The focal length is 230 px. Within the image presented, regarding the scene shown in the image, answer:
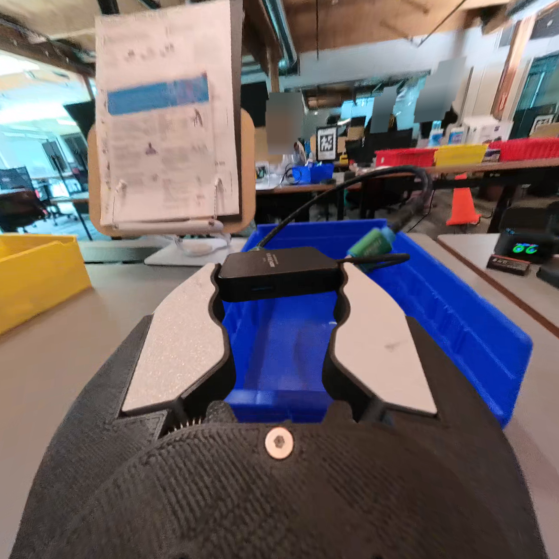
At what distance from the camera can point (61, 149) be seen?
2.364 meters

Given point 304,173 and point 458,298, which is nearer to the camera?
point 458,298

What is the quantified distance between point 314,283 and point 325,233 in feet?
0.960

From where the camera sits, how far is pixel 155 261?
0.549 metres

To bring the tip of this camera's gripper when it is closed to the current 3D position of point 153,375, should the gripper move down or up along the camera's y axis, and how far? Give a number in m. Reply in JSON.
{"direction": "down", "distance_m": 0.036}

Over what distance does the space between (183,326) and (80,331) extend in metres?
0.370

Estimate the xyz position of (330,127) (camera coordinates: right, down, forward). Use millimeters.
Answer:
(496, -1478, 2288)

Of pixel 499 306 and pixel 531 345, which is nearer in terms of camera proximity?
pixel 531 345

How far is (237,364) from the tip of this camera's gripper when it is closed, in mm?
137

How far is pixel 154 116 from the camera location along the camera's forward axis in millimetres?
453

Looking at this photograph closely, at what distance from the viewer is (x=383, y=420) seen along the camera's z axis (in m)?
0.063

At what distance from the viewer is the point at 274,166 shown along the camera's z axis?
1.790 metres

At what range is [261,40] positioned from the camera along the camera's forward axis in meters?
4.551

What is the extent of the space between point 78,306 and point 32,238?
0.637ft

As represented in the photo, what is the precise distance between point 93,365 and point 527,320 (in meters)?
0.540

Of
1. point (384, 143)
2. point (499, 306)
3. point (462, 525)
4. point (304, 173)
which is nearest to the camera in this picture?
point (462, 525)

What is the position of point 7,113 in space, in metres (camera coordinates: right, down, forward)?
(-5.166, -3.148, 4.453)

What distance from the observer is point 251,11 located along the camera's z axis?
3.720 meters

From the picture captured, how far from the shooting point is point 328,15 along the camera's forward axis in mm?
4497

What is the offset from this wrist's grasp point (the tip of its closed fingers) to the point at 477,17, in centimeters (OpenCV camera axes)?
(407.2, -539.4, 468.3)

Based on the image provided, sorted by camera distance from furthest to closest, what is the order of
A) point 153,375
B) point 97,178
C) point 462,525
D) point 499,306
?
1. point 97,178
2. point 499,306
3. point 153,375
4. point 462,525

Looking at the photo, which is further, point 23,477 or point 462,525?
point 23,477

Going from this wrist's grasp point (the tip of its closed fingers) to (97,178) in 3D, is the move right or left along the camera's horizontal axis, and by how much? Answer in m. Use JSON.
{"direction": "left", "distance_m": 0.365}

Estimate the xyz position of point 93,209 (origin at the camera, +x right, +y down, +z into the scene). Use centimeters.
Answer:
(-37.5, -14.0, 47.2)

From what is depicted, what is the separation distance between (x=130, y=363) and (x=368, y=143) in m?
2.731

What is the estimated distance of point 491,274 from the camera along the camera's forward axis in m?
0.408

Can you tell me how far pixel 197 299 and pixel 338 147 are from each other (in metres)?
4.060
